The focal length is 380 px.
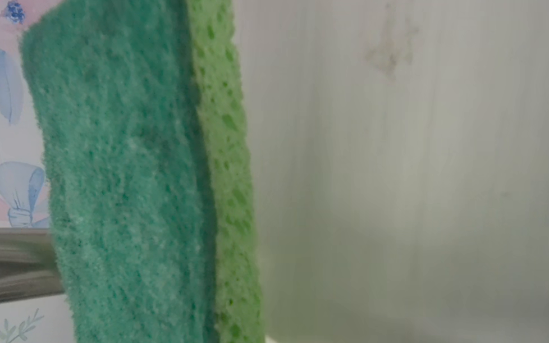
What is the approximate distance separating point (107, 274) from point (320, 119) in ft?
0.25

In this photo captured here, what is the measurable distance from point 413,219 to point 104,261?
82 mm

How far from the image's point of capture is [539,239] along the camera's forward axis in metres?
0.08

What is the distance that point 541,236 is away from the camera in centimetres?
8.0

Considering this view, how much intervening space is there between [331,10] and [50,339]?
23.12 inches

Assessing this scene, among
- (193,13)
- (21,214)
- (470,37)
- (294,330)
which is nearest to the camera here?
(193,13)

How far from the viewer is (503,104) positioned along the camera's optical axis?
8.8 centimetres

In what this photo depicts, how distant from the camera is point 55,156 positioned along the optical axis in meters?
0.10

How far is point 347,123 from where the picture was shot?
0.11 m

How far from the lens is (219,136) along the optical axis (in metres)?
0.08

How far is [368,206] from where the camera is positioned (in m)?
0.11

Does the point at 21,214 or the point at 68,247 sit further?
the point at 21,214

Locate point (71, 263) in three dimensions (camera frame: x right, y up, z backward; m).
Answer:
(-0.066, -0.028, -0.111)

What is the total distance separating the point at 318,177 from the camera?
0.392 ft

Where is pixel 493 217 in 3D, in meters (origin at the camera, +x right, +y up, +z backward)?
(0.045, -0.010, -0.086)

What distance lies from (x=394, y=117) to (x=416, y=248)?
0.03 m

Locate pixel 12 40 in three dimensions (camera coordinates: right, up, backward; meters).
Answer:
(-0.345, 0.161, -0.471)

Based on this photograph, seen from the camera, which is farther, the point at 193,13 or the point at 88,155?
the point at 88,155

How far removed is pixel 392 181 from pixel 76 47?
85 millimetres

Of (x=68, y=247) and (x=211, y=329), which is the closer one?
(x=211, y=329)

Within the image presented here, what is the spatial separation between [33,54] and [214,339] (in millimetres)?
89

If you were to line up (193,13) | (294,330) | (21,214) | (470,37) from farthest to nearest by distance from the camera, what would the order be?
1. (21,214)
2. (294,330)
3. (470,37)
4. (193,13)

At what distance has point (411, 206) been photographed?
99mm
